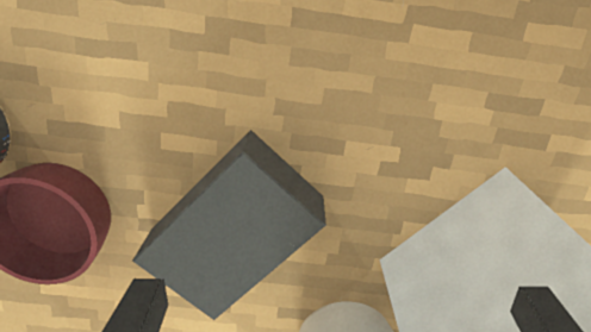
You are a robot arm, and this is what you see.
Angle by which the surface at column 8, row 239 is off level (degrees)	83 degrees
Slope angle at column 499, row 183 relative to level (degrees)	90 degrees
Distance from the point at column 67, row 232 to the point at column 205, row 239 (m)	0.09 m
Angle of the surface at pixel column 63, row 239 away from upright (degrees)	90 degrees
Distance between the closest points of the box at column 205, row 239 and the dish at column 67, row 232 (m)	0.02 m
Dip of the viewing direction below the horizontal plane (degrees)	68 degrees
